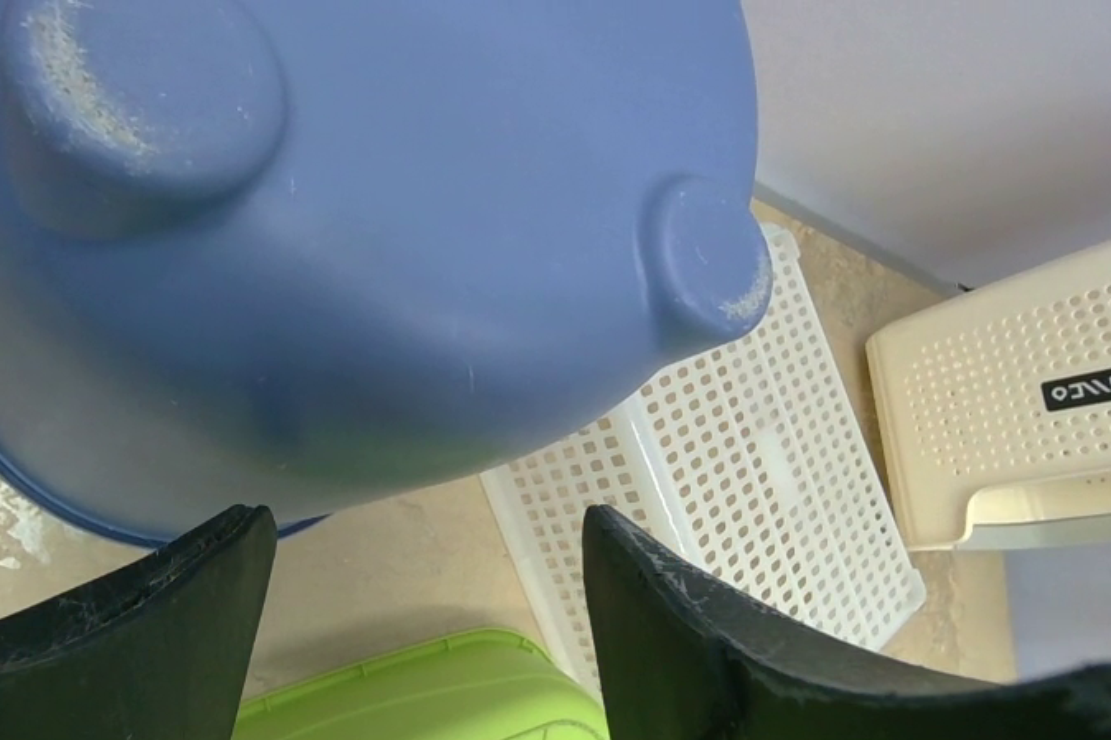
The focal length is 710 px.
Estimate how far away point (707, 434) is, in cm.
39.2
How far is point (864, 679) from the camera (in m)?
0.06
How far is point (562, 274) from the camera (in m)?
0.13
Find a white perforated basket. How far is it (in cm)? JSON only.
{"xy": [726, 457], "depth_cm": 39.6}
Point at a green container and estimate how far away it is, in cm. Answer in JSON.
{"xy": [454, 716], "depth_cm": 32.2}
